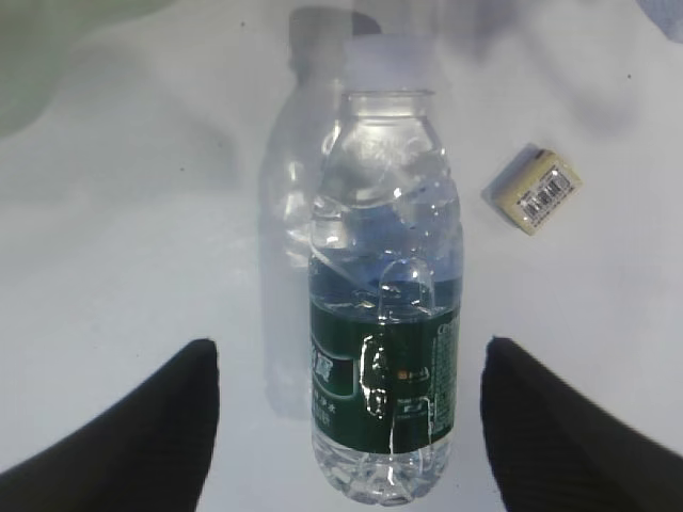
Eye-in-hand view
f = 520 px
| the green label distance from fingertips | 7.0 cm |
| the bottle left or right of hand | right |
| the bottle depth estimate | 18.8 cm |
